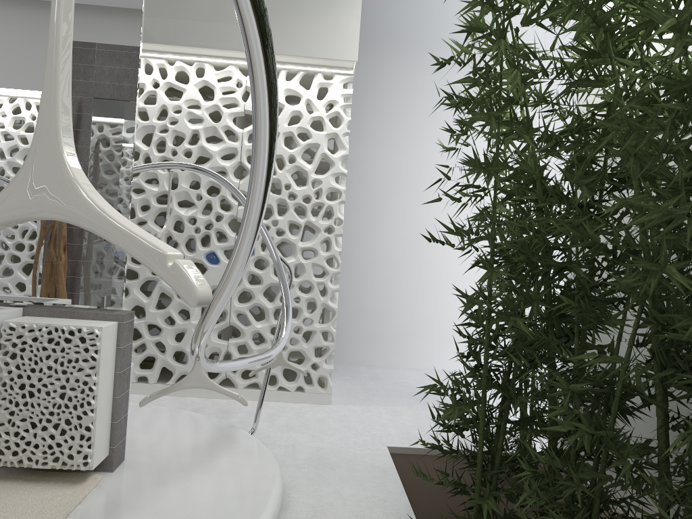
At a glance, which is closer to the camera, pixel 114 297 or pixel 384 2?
pixel 114 297

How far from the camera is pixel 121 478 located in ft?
10.3

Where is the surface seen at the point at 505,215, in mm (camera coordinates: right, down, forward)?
(935, -255, 3506)

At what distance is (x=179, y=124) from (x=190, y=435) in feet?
9.67

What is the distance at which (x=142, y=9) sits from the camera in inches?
131

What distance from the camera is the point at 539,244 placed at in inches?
116

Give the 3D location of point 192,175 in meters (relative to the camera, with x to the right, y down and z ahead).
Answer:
(-1.42, -0.78, 5.58)

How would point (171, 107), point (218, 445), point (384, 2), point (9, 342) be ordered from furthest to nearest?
point (384, 2) → point (171, 107) → point (218, 445) → point (9, 342)

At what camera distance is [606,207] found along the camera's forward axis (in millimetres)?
2739

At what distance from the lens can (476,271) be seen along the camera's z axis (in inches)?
316

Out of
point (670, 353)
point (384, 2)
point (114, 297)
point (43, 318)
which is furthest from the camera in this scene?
point (384, 2)

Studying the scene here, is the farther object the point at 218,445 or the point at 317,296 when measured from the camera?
the point at 317,296

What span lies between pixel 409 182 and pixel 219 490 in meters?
5.57

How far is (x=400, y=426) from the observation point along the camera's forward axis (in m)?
5.05

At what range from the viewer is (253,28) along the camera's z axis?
110 cm

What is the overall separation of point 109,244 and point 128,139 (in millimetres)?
594

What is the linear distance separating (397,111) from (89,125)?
5.24 m

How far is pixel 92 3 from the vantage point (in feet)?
10.9

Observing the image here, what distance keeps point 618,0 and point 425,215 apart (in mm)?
5817

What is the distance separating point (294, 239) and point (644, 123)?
375cm

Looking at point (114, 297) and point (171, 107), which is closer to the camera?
point (114, 297)

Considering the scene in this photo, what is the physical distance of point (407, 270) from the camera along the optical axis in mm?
7965

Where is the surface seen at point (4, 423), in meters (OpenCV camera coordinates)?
(-1.66, 0.80, 2.92)
